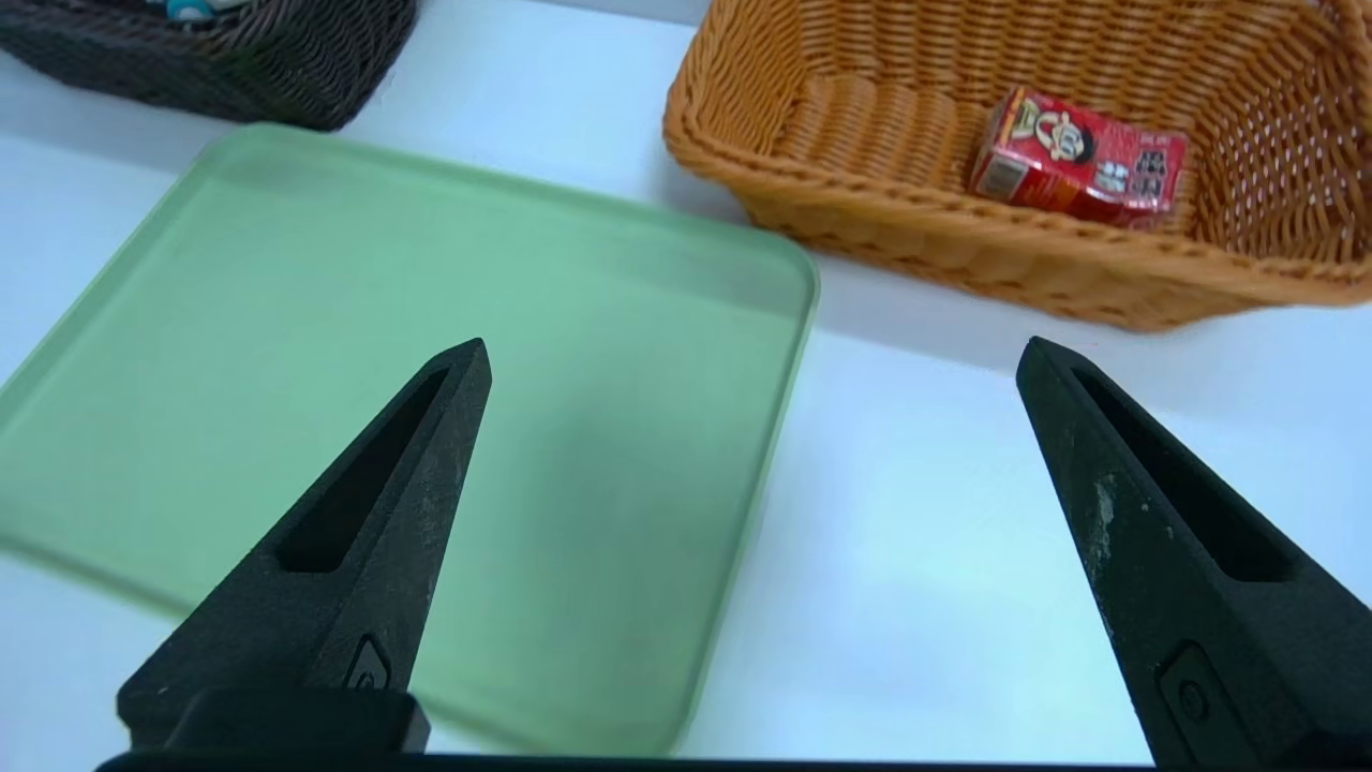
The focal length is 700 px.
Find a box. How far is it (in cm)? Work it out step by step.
Pixel: (1077, 160)
Opposite edges: (987, 137), (1175, 194)
Span in the image = sqrt((1175 - 987)^2 + (194 - 137)^2) = 196 px
Physical span ≈ 9.1 cm
Distance = focal length * physical span / span in the image = 700 * 9.1 / 196 = 32.5 cm
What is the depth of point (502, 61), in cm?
46.3
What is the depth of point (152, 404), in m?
0.35
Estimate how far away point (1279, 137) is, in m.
0.32
